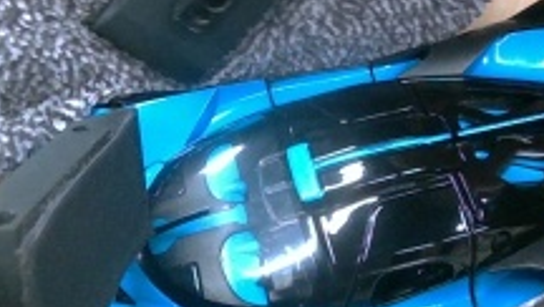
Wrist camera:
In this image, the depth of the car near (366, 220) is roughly 9.5 centimeters.
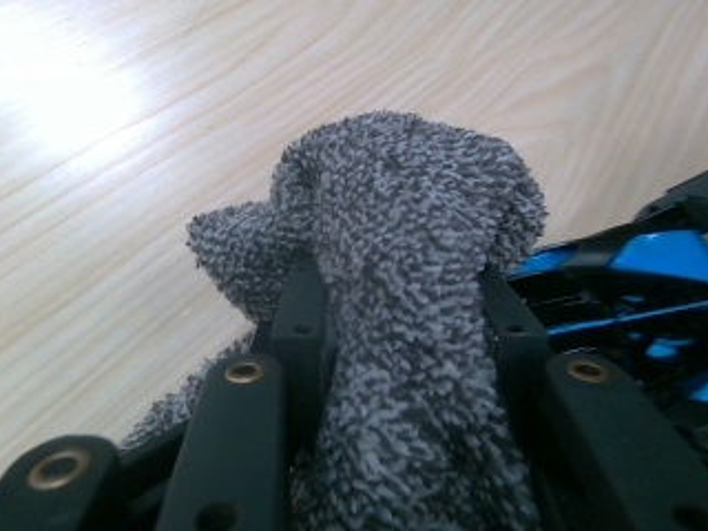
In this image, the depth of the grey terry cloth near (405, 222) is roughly 8.0 centimeters.
